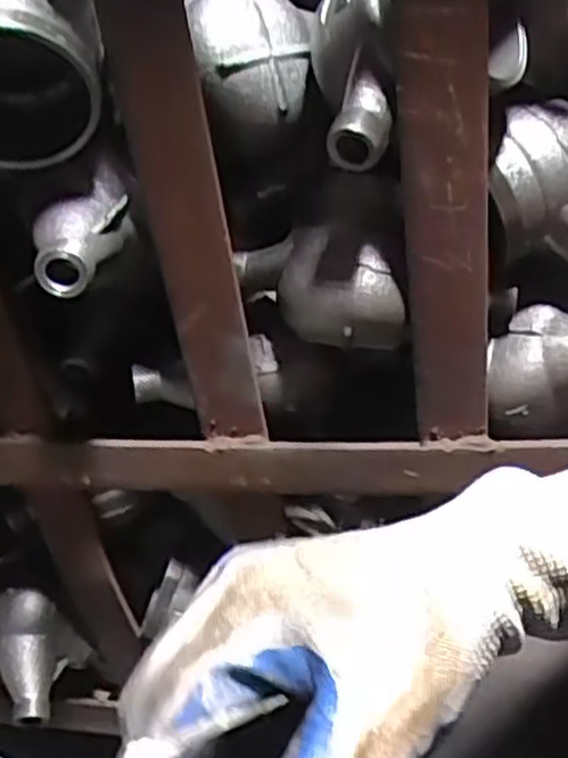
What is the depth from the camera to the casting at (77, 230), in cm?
41.7
